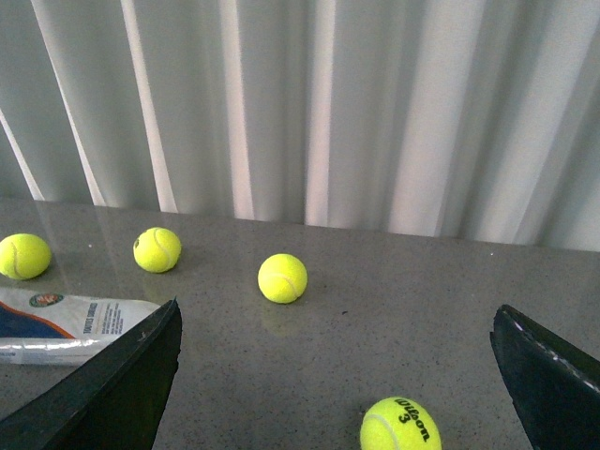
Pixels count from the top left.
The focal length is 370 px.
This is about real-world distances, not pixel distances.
As the crow flies, the spot at <164, 299> to the spot at <369, 345> is 0.286 meters.
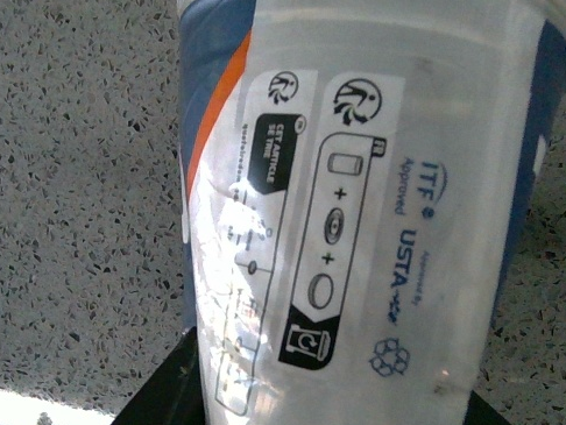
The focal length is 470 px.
As the crow flies, the spot at <283, 294> to the spot at <58, 420> is 0.134 meters.
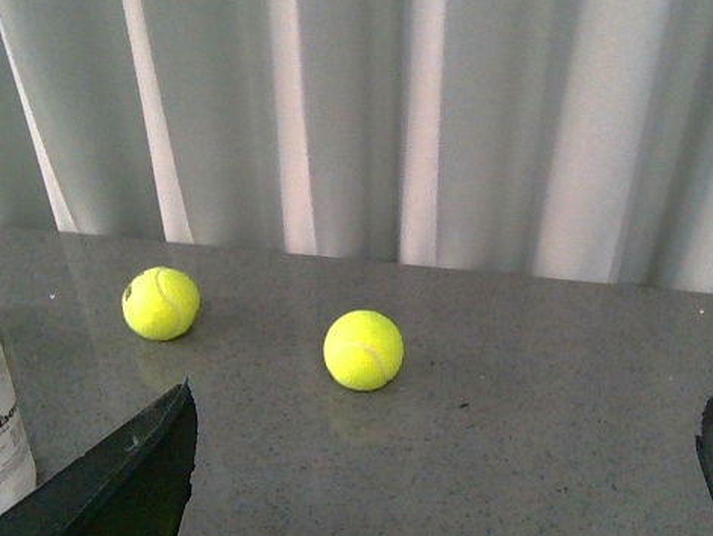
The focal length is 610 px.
As the crow flies, the spot at <251, 52> to the spot at <668, 328> is 0.522 meters.
